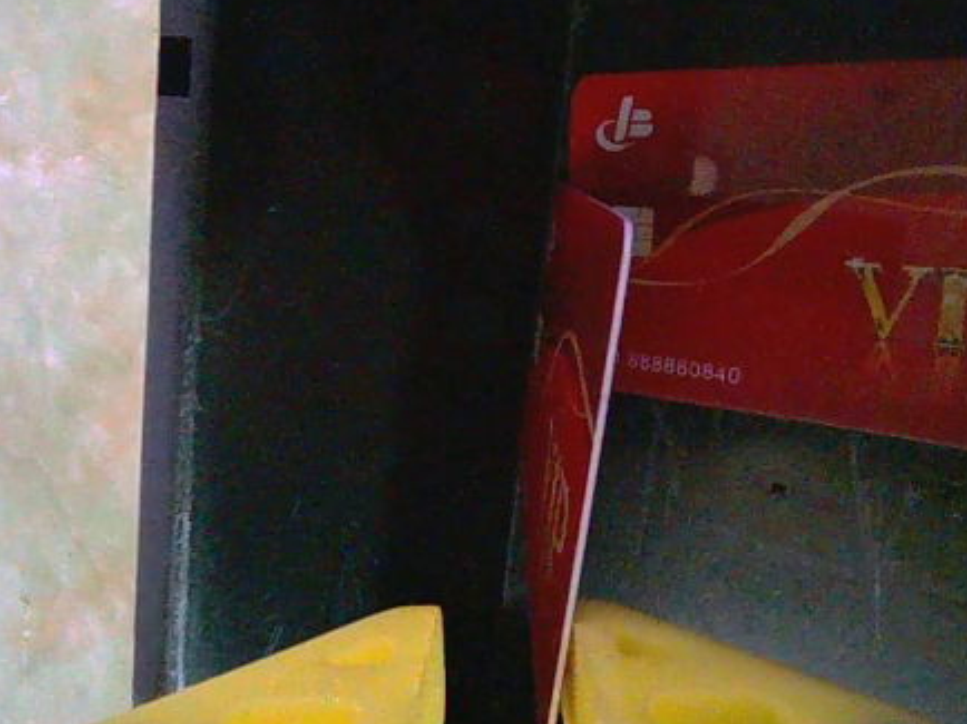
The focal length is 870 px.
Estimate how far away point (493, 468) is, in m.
0.162
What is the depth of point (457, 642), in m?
0.162
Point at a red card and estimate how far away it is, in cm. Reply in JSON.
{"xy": [910, 248], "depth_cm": 12.3}
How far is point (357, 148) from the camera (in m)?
0.118
